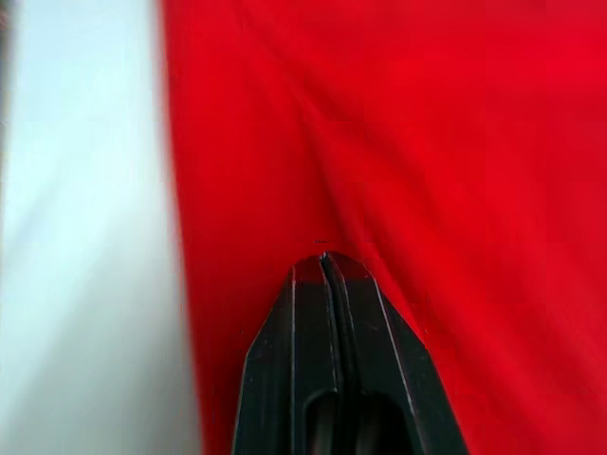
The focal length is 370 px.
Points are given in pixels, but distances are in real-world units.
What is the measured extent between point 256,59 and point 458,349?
114 millimetres

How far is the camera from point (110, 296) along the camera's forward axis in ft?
0.324

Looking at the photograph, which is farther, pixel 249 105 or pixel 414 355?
pixel 249 105

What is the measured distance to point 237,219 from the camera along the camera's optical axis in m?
0.108

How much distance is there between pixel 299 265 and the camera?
8.4cm

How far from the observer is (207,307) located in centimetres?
9.7

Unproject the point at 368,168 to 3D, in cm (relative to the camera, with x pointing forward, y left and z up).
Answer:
(11.2, -2.0, 1.7)

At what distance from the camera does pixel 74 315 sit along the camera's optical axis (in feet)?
0.320

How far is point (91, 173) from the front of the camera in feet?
0.382

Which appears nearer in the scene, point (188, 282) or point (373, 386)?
point (373, 386)

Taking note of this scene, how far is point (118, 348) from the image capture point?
3.60 inches

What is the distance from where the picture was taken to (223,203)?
0.110 metres

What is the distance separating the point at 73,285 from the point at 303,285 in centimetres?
7.0

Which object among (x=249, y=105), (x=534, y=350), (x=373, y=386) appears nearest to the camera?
(x=373, y=386)

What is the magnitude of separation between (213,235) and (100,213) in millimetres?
36

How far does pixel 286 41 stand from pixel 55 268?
0.107m

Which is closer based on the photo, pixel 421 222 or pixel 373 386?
pixel 373 386

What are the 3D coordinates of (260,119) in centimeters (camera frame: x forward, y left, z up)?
(12.4, 1.4, 3.5)

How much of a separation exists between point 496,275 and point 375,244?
0.034 meters

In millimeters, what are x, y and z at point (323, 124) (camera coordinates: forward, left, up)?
(120, -7, 32)

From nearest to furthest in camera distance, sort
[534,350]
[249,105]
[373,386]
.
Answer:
[373,386] → [534,350] → [249,105]

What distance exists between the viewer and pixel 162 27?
0.150m
